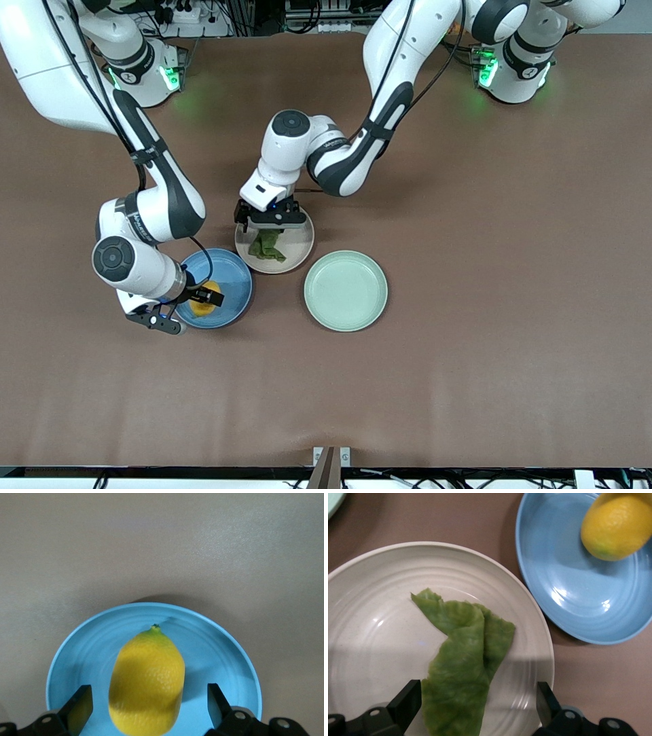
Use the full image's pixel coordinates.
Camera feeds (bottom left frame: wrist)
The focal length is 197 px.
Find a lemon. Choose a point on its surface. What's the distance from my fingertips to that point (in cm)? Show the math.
Where the fingertips would meet: at (150, 686), depth ≈ 16.4 cm
Lemon: at (147, 681), depth ≈ 13.3 cm
Ahead = object depth - fingertip depth = 13.3 - 16.4 = -3.1 cm
Right of the fingertips ≈ 0.0 cm
Down from the fingertips ≈ -1.5 cm
Distance = √(ahead² + right² + down²) = √((-3.1)² + 0.0² + (-1.5)²) = 3.4 cm
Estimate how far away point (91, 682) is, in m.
0.19
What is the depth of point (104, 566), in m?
0.18
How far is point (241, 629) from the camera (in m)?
0.18
